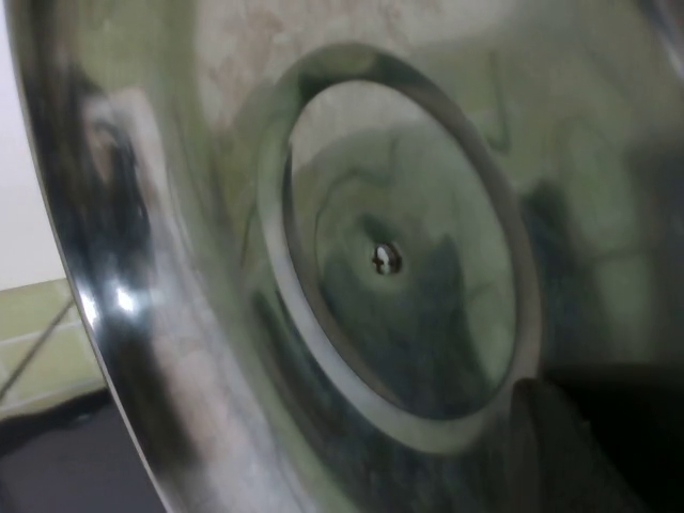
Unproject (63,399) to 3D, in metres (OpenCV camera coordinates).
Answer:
(-0.165, 0.081, 0.392)

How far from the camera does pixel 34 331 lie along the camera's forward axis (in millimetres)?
418

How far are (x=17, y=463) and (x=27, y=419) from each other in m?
0.027

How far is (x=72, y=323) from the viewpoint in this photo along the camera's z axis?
16.91 inches

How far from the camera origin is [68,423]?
15.07 inches

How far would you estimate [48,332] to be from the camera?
0.420 meters

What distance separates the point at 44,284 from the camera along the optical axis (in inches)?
17.29

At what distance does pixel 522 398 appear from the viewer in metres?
0.106

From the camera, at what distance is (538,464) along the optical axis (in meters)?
0.084

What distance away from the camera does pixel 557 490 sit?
0.253 ft

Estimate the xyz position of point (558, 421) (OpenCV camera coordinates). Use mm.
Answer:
(32, 23, 94)

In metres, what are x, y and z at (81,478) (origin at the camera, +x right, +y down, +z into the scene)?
(-0.143, 0.119, 0.363)

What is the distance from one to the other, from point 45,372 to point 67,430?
1.72 inches

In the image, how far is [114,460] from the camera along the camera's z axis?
1.235 ft
